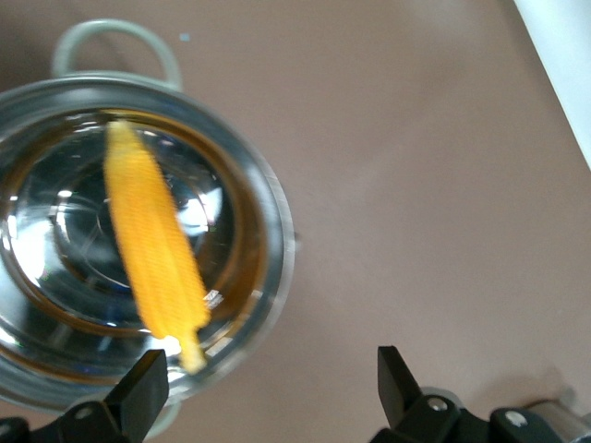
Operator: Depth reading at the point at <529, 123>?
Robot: Roughly 49.7 centimeters.
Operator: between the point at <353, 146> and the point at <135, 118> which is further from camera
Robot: The more distant is the point at <353, 146>.
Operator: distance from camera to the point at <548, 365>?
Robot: Estimated at 63.5 centimeters.
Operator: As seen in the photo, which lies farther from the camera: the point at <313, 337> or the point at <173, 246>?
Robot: Looks like the point at <313, 337>.
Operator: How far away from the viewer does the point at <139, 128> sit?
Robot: Roughly 27.1 centimeters.
